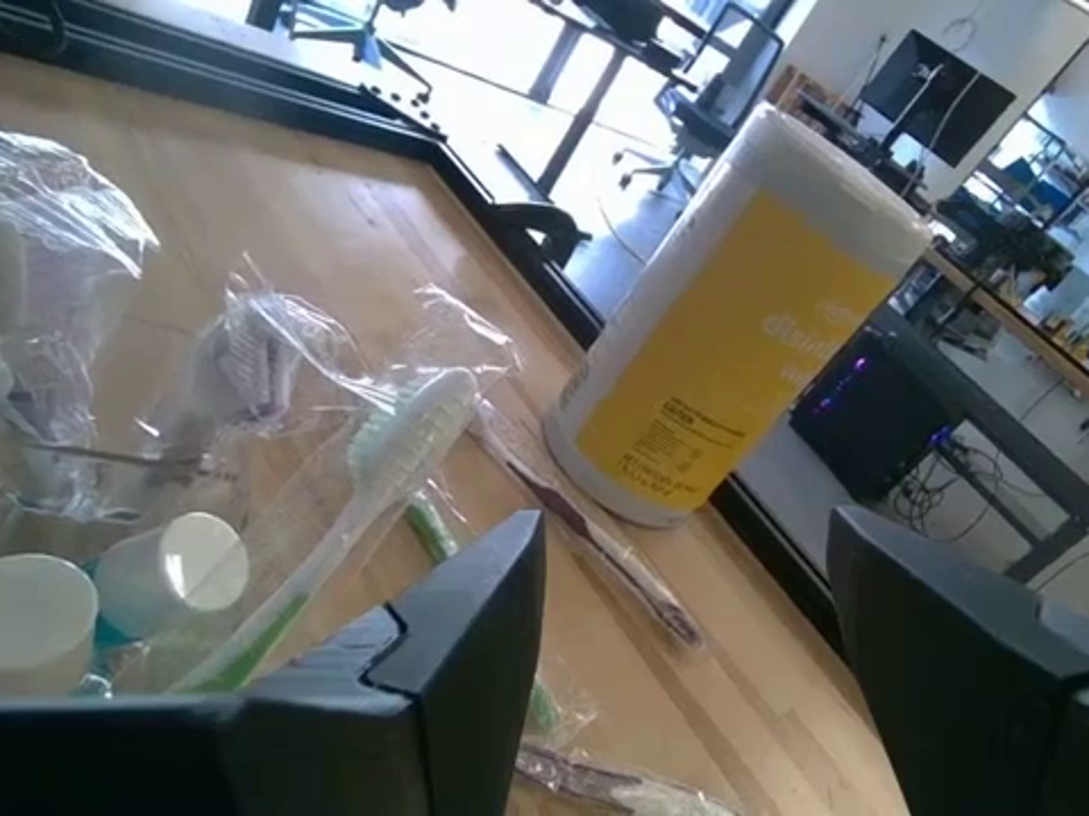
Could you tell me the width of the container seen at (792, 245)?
about 10.1 centimetres
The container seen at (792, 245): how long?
about 21.2 centimetres
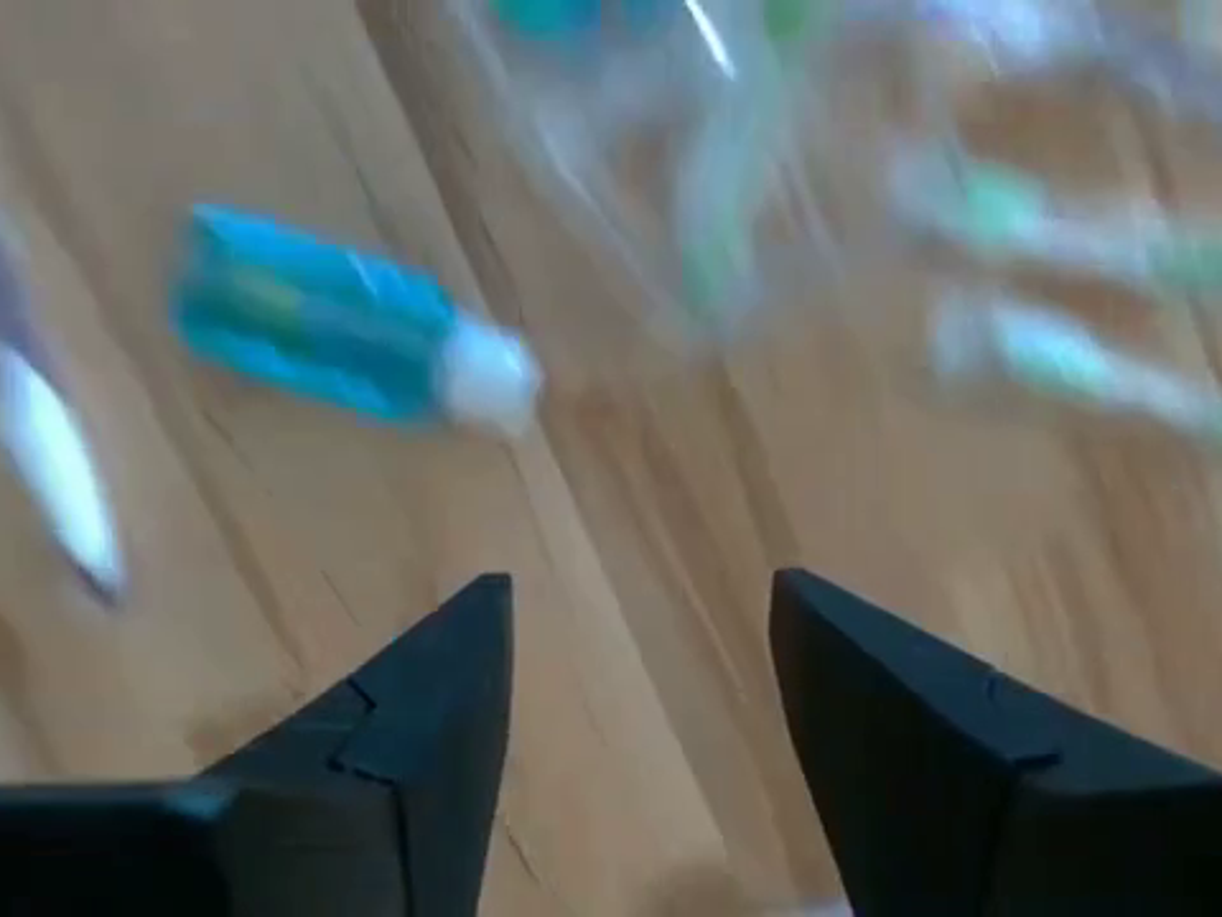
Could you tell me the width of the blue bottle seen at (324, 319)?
about 3.7 centimetres
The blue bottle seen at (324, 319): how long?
about 9.2 centimetres
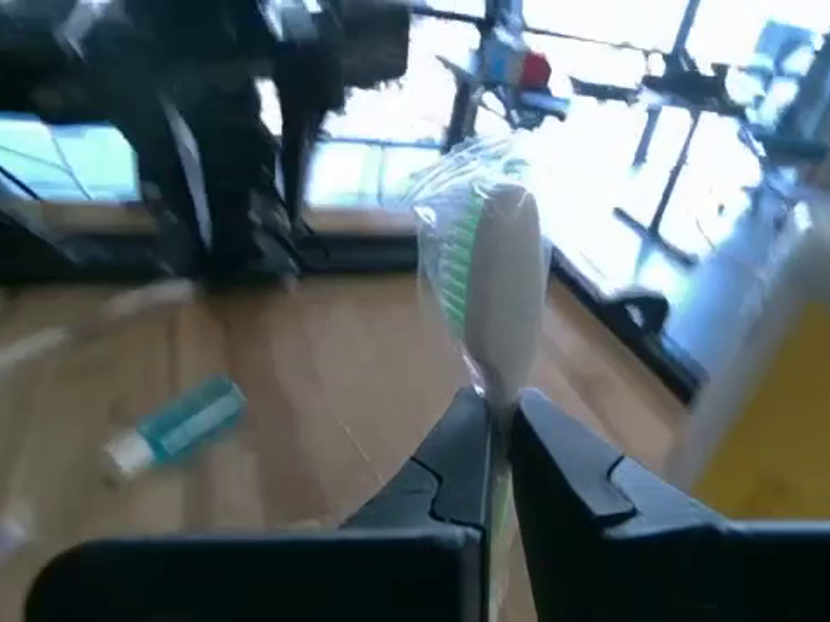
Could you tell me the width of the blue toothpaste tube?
about 3.3 centimetres
